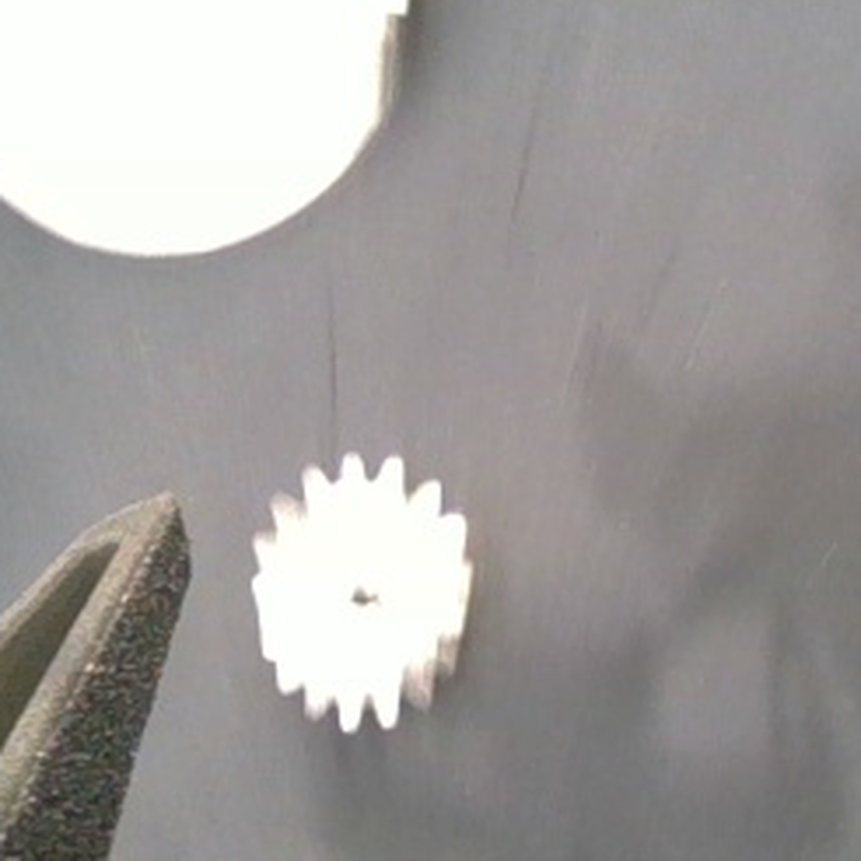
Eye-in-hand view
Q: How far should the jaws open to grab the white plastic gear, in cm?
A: ~5.4 centimeters
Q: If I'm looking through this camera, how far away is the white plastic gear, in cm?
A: ~28.2 centimeters
